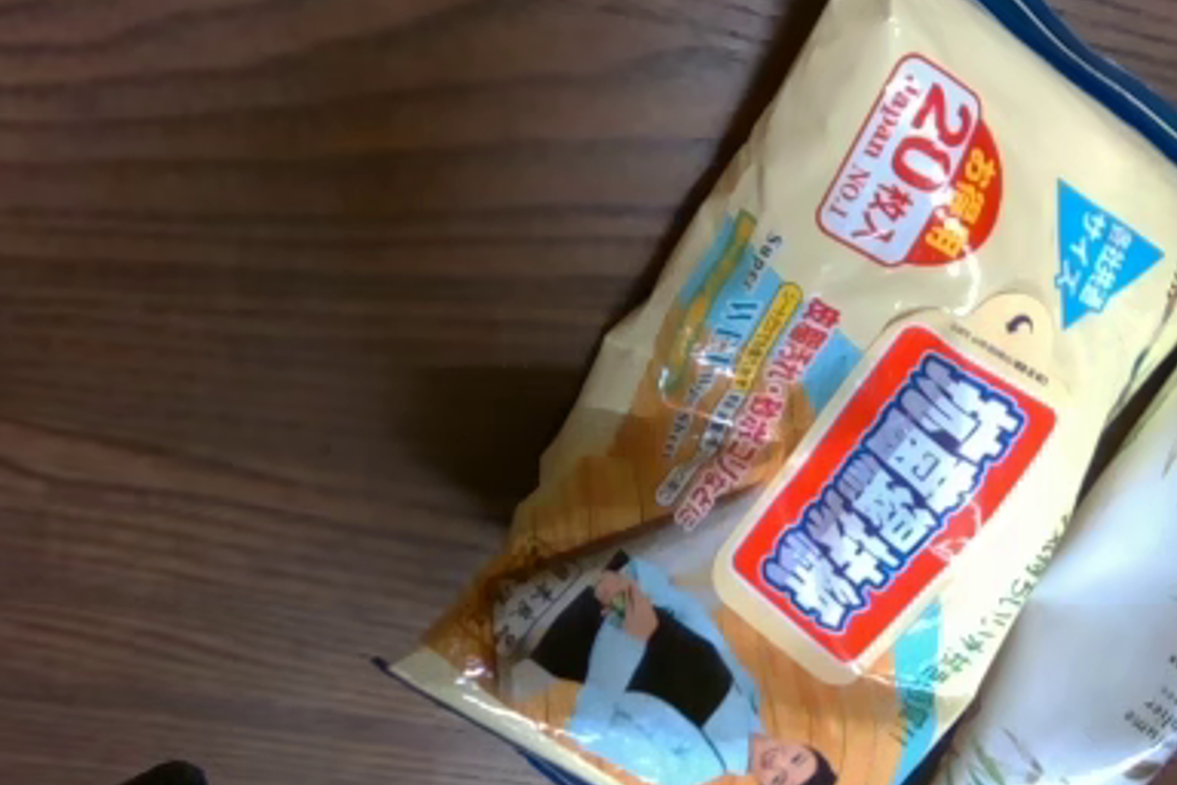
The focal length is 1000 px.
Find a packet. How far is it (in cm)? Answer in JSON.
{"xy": [973, 228], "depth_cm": 20.5}
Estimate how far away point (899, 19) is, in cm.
19.3
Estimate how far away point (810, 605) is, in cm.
24.7
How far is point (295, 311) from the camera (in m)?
0.239
